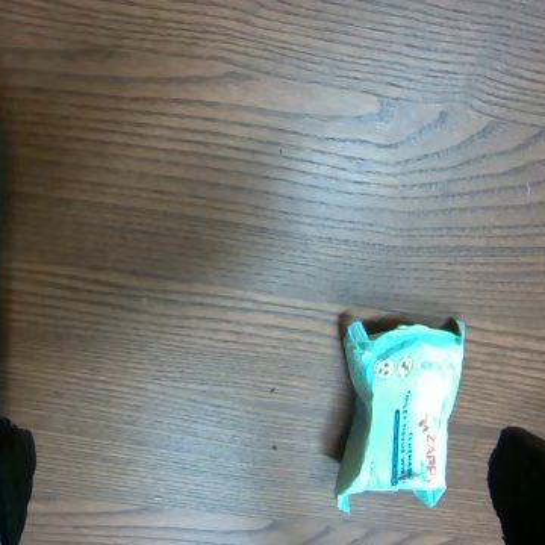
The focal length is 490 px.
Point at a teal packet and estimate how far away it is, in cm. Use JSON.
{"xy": [404, 409], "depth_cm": 29.4}
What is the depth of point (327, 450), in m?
0.328
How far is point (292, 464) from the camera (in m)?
0.330
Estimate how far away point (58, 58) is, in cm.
25.9
